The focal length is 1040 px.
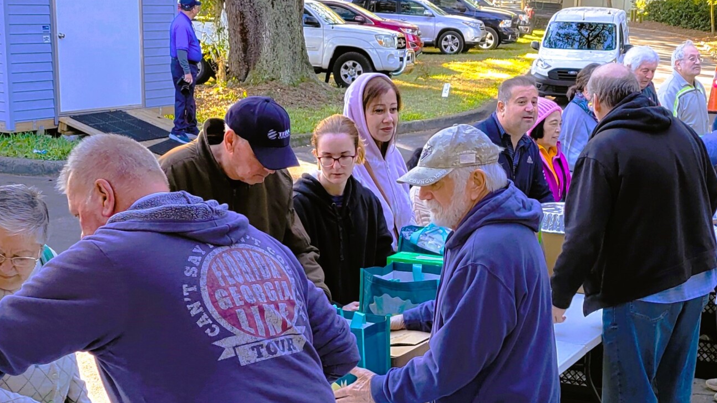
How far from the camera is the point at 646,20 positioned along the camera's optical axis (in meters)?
45.4

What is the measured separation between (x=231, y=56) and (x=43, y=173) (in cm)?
621

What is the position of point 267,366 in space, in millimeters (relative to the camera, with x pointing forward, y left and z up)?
(2098, 184, -335)

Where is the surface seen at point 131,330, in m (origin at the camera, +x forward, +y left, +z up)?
(1.99, 0.44, -0.25)

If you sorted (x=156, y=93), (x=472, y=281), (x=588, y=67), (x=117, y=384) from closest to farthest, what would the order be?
(x=117, y=384), (x=472, y=281), (x=588, y=67), (x=156, y=93)

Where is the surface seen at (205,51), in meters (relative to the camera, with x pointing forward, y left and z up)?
(18.52, 2.71, 2.65)

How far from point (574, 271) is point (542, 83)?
15255mm

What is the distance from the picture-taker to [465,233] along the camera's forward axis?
3064 millimetres

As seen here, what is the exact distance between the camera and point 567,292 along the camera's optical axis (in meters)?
4.33

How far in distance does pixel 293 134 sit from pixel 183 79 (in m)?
1.95

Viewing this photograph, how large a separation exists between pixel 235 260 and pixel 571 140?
5.45 m

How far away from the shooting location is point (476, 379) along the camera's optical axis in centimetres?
309

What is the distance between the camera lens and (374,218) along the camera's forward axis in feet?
15.4

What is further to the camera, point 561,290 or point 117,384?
point 561,290

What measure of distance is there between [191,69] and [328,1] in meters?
12.3

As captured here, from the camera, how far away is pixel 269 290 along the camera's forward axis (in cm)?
215

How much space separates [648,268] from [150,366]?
278 cm

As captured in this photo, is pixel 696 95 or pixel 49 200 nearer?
pixel 696 95

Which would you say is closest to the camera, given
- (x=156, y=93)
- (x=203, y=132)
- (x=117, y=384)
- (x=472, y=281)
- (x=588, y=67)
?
(x=117, y=384)

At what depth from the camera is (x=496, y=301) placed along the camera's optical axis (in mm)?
2932

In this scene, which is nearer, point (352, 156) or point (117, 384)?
point (117, 384)

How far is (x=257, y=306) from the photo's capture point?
211 cm

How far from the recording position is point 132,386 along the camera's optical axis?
2.03 metres
